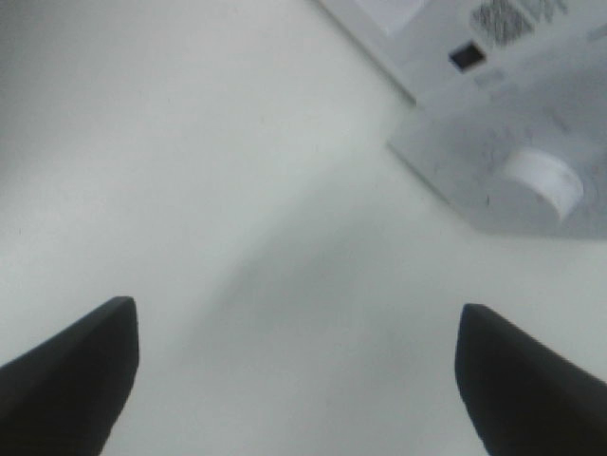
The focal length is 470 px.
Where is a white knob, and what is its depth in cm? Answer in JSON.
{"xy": [541, 185], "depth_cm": 19.8}
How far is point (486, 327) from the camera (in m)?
0.105
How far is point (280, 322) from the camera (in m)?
0.284
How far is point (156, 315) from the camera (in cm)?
26.8
